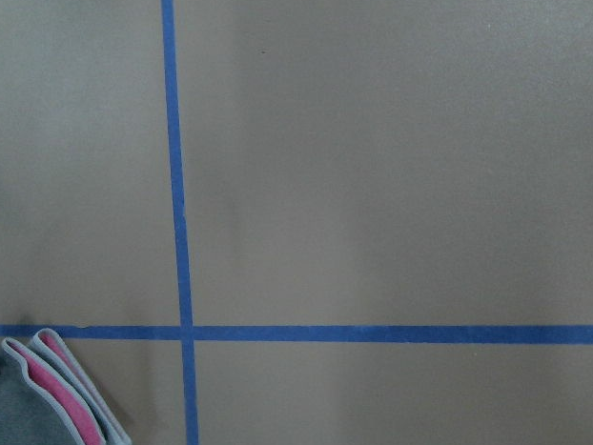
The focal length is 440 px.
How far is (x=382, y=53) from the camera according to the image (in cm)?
27.0

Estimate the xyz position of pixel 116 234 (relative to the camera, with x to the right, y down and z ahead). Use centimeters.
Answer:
(-13.7, 0.9, 33.5)

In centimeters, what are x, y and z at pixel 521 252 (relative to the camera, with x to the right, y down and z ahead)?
(12.3, 1.7, 24.2)

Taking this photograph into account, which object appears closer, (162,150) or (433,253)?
(433,253)

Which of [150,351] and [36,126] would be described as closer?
[150,351]

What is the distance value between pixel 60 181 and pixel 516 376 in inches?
13.89

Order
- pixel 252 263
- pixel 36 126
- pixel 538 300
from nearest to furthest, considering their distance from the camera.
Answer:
pixel 538 300, pixel 252 263, pixel 36 126

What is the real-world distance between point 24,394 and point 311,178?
0.279 m

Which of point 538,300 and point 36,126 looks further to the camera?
point 36,126

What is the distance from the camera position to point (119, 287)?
332mm

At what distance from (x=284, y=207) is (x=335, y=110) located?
0.070 m

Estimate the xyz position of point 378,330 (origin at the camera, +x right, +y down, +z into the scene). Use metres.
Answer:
(0.049, 0.065, 0.268)

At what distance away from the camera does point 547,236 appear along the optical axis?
0.782ft

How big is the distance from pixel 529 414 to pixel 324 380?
0.116 metres

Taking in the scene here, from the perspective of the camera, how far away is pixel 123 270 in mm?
332

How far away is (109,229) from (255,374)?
15.8 centimetres

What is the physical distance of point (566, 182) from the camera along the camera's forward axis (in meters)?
0.236

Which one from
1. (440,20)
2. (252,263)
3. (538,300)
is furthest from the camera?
(252,263)

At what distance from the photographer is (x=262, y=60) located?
29.7cm

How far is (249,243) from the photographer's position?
0.975ft

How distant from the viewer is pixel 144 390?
0.321 meters

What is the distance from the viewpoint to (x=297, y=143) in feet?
0.943

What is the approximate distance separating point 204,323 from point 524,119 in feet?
0.780
